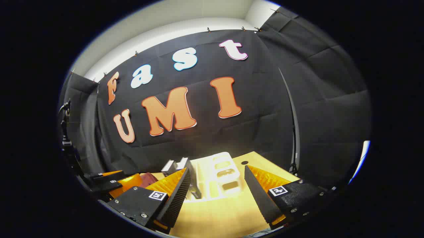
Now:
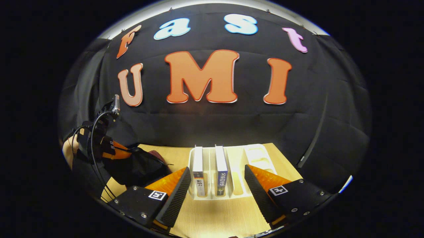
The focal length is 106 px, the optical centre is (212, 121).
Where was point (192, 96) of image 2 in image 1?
[165, 128]
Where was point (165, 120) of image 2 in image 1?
[153, 149]
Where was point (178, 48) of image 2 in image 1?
[148, 94]
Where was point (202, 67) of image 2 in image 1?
[166, 106]
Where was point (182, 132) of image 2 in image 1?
[168, 157]
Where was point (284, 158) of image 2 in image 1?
[265, 160]
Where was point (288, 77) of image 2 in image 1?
[234, 89]
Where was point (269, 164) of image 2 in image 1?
[234, 165]
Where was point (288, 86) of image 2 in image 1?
[237, 97]
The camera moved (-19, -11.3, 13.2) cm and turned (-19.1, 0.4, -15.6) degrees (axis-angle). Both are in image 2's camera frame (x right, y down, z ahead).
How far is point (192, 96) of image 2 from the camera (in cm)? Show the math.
Match in image 1: (165, 128)
Lens distortion: too large to triangulate
Depth ≈ 48.8 cm
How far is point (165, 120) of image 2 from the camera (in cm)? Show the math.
Match in image 1: (153, 149)
Lens distortion: too large to triangulate
Depth ≈ 57.2 cm
